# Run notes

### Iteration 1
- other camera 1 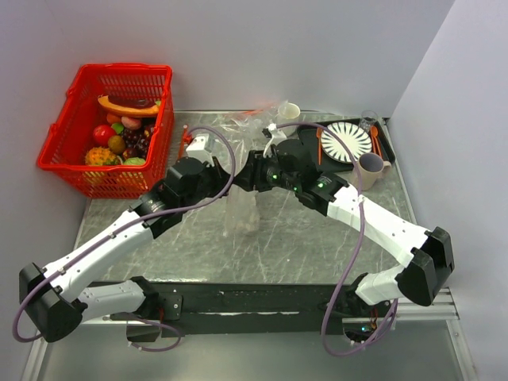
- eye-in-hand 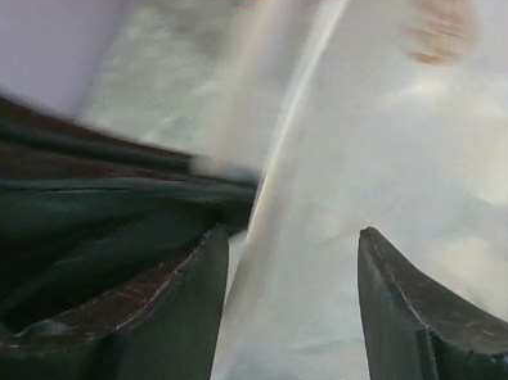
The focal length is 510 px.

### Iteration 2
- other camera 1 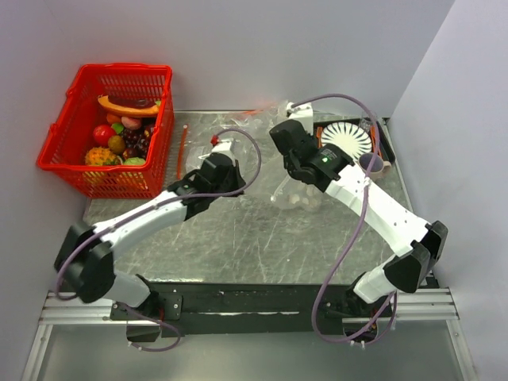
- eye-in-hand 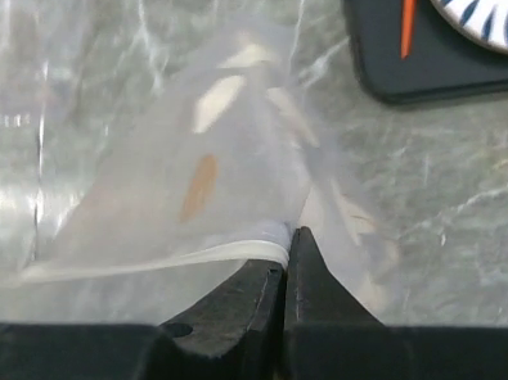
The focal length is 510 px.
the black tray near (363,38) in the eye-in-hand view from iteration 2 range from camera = 0.442 m
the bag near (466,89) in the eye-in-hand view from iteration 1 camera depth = 0.364 m
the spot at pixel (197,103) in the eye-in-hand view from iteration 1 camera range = 0.552 m
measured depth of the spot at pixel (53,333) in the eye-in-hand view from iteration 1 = 0.077 m
